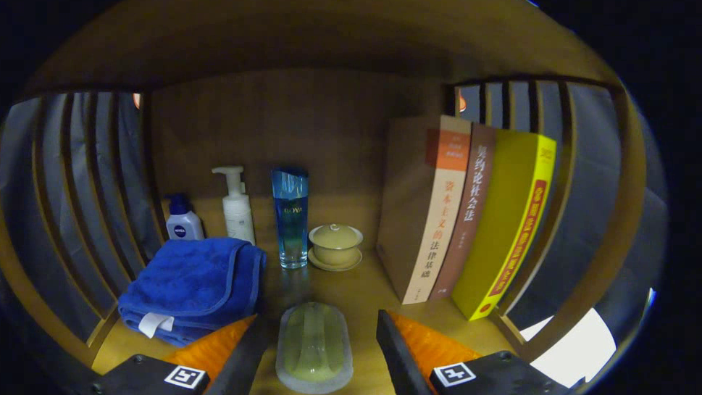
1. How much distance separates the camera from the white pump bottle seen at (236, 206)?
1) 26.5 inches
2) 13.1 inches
2) 13.1 inches
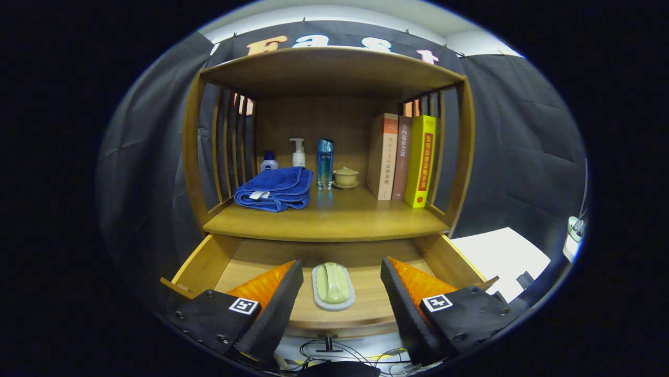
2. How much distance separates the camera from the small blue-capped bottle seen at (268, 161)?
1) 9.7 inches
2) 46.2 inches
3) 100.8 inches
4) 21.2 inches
4) 21.2 inches
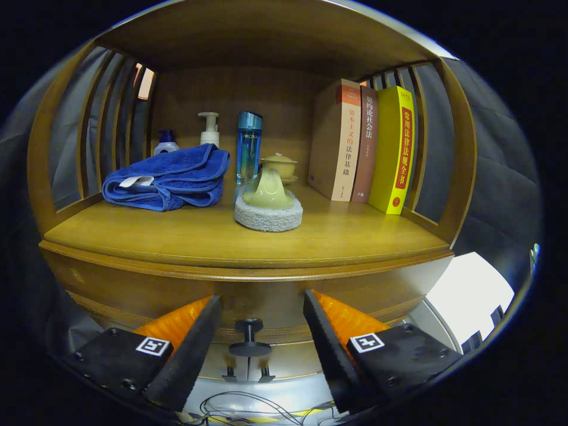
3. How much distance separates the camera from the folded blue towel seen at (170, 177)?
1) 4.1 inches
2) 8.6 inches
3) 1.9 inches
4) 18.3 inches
2) 8.6 inches
